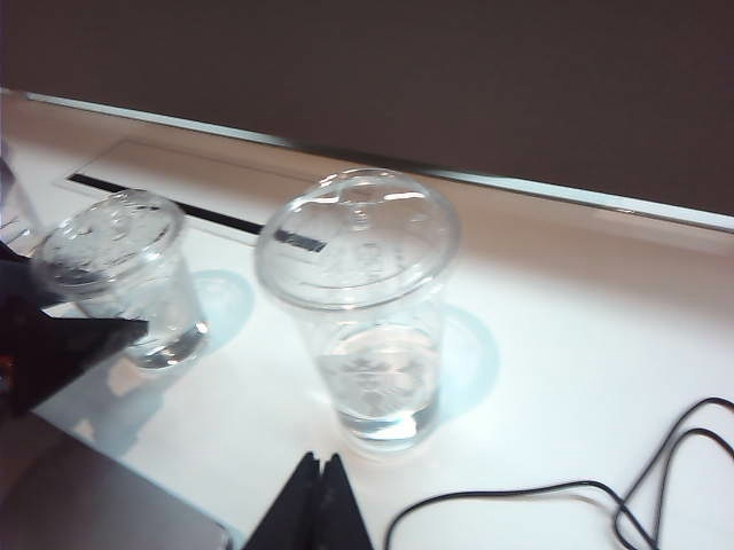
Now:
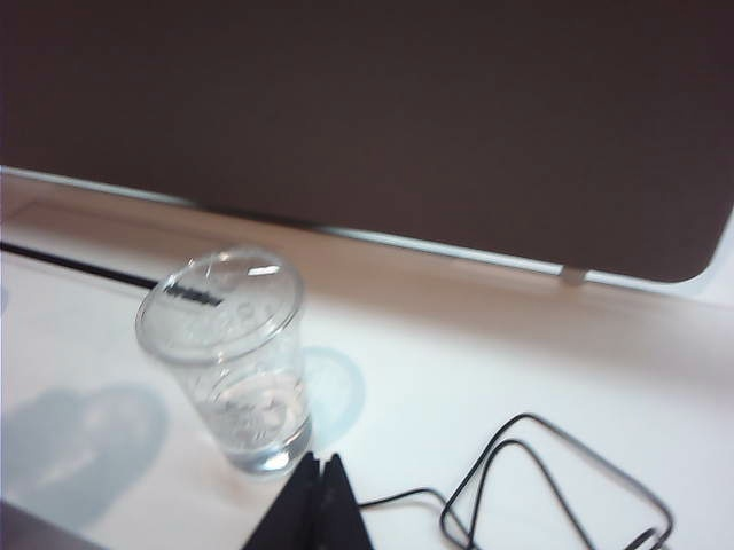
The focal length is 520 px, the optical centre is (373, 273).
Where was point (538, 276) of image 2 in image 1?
[707, 231]
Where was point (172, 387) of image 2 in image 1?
[274, 338]
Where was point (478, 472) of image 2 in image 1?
[658, 466]
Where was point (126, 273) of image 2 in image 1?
[220, 214]
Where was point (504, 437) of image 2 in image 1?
[688, 424]
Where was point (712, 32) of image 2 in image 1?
out of view
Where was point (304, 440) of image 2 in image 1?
[431, 411]
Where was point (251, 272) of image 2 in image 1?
[391, 198]
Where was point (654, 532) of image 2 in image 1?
out of view
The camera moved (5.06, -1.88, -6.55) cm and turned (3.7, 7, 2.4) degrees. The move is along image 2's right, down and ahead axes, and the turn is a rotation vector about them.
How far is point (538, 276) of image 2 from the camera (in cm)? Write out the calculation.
In image 1: (707, 231)
Lens distortion: small
With the camera's turn undone = (707, 231) rotated by (-3.7, -7, -2.4) degrees = (621, 255)
Disparity in x = 621 - 538 = 83 px
Pixels from centre = 621 - 373 = 248 px
Depth = (focal length * move right - pixels from centre * move ahead) / disparity = (520 * 5.06 - 248 * (-6.55)) / 83 = (2631.2 - (-1624.4)) / 83 = 4255.6 / 83 = 51.3 cm
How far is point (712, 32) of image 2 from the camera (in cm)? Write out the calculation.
In image 1: out of view, so can't triangulate
Depth by eye ~ 30.5 cm
